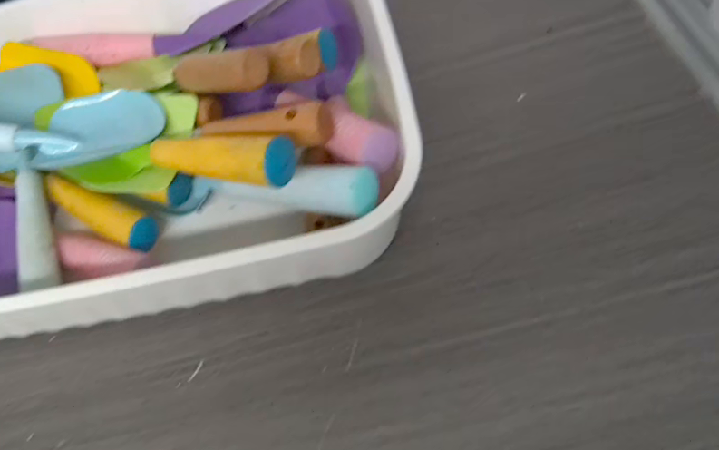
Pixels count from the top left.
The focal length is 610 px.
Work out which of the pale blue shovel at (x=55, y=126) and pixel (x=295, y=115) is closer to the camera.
The nearer one is pixel (x=295, y=115).

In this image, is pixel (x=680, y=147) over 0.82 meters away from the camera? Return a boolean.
False

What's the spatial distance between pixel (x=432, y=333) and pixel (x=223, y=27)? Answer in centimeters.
~22.5 centimeters

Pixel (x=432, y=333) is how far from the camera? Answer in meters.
It's 0.344 meters away.

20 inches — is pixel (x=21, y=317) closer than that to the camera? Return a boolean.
True

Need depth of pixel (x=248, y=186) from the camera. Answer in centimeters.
Estimated at 34.1 centimeters.

